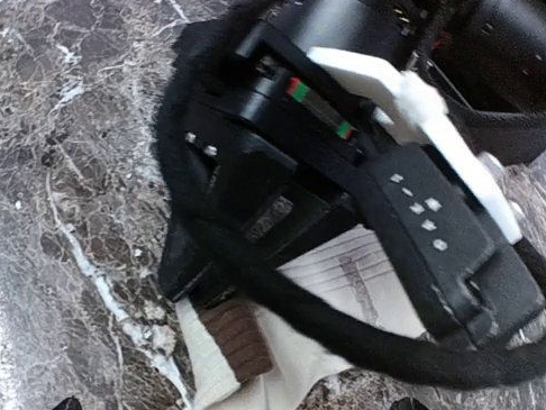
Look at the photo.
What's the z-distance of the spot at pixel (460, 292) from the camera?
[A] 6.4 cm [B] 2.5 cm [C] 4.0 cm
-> A
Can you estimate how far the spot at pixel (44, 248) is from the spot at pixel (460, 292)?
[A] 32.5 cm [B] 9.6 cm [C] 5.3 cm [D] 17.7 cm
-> D
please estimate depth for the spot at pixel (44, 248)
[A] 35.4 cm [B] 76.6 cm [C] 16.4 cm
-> C
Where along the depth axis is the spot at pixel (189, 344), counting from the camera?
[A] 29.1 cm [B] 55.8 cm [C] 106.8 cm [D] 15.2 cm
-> D
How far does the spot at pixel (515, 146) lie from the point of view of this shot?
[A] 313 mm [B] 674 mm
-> A
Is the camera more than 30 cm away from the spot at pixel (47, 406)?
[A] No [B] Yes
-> A
